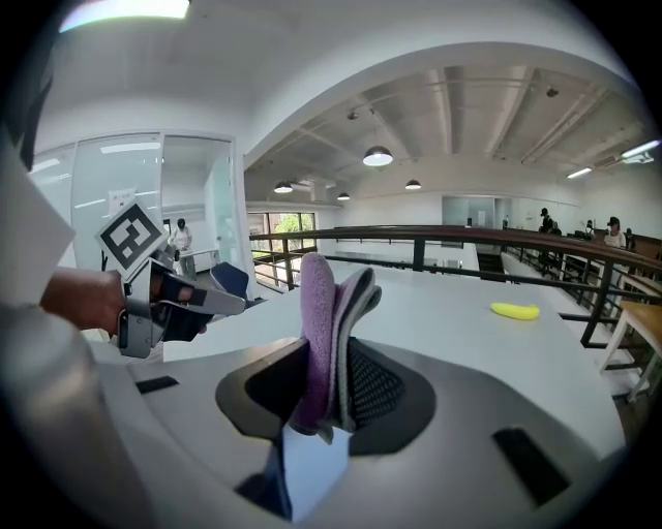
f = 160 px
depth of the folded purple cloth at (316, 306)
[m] Close to 0.1 metres.
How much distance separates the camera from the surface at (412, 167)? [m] Approximately 5.1 metres.
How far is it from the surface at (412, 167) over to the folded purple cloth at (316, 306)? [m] 7.0 metres
